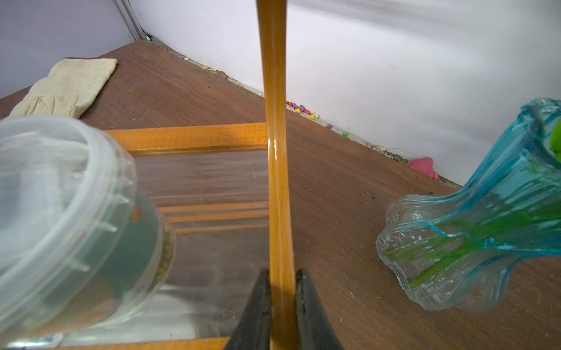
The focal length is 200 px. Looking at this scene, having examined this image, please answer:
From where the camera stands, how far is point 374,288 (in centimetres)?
23.2

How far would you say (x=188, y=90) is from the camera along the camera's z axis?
45.0cm

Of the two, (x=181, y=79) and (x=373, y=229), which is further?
(x=181, y=79)

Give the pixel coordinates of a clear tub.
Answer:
[61,212]

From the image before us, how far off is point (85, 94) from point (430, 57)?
63.2 cm

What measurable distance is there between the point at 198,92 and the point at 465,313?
0.552 m

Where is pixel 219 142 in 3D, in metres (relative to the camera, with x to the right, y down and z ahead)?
(-0.045, -0.019, 0.144)

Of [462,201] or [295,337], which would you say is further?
[462,201]

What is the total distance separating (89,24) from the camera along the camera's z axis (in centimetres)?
51.3

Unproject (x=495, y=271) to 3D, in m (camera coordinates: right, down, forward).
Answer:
(0.176, 0.077, 0.161)

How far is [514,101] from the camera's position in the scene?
21.1 cm

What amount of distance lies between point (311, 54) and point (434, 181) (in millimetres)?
281

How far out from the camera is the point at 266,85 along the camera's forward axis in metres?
0.083

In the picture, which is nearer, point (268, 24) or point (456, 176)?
point (268, 24)

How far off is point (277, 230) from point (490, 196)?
0.156 m

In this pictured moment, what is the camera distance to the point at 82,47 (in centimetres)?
52.5

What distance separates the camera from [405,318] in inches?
8.47

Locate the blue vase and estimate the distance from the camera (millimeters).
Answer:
(485,229), 144 millimeters

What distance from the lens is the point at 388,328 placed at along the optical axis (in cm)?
21.1
